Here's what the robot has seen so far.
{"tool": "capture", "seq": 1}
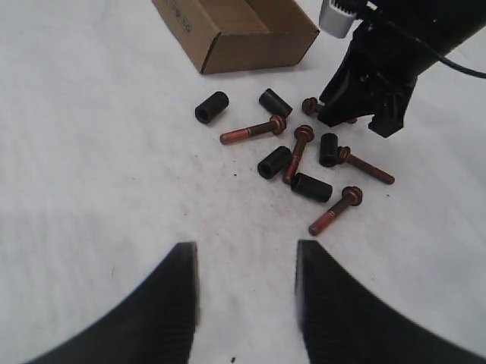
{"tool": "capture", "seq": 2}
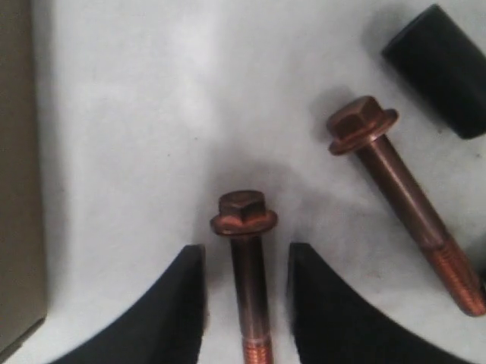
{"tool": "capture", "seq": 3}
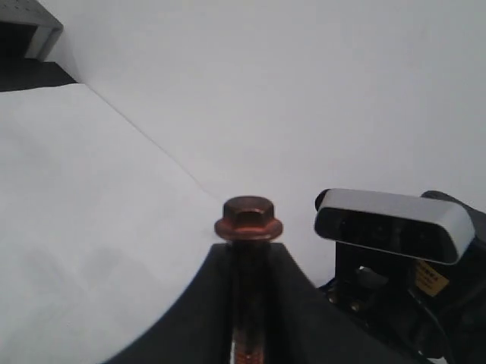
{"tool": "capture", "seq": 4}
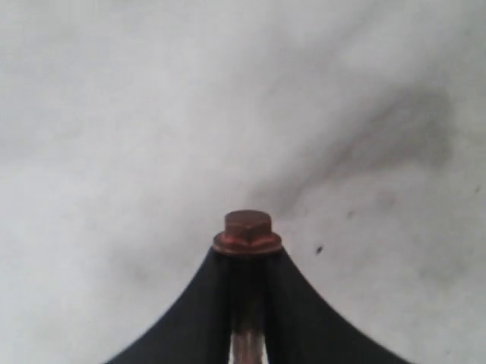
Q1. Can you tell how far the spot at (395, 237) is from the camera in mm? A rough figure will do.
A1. roughly 136 millimeters

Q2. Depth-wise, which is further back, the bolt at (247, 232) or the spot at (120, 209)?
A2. the spot at (120, 209)

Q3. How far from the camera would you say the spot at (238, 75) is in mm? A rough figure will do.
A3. roughly 126 millimeters

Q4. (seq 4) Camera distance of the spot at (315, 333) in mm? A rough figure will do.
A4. roughly 70 millimeters

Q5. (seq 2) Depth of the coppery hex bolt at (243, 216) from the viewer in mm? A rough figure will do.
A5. roughly 105 millimeters

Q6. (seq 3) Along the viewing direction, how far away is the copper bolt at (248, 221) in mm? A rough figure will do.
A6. roughly 102 millimeters

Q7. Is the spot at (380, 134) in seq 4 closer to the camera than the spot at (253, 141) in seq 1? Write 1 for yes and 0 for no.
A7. 1

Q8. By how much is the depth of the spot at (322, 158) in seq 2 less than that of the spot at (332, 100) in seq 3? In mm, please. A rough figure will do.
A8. 466 millimeters

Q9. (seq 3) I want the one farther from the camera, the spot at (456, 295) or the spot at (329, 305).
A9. the spot at (456, 295)

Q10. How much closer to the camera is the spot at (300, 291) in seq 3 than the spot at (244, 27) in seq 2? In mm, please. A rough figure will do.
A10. 26 millimeters

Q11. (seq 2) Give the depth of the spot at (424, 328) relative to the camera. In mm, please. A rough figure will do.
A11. roughly 121 millimeters

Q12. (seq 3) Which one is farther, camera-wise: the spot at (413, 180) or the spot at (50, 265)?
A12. the spot at (413, 180)

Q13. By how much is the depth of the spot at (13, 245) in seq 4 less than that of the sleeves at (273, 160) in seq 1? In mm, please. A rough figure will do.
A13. 182 millimeters

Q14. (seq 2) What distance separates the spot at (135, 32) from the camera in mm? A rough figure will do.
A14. roughly 114 millimeters

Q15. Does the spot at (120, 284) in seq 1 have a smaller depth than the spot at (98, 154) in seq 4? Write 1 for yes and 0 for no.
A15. 0

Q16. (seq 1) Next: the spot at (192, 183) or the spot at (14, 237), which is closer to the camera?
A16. the spot at (14, 237)

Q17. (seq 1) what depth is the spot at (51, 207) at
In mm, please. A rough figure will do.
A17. roughly 236 millimeters

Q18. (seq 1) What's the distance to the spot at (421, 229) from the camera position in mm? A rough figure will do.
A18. roughly 373 millimeters

